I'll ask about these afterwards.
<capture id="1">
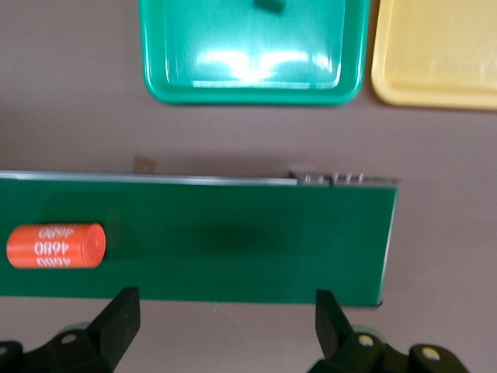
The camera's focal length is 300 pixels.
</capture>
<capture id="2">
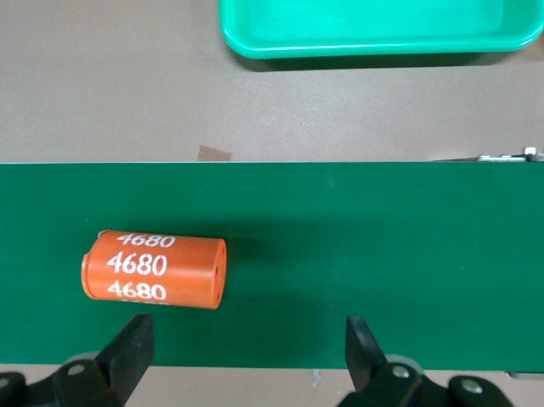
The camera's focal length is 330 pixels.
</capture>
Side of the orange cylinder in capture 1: left.
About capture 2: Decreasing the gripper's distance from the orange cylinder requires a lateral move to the left.
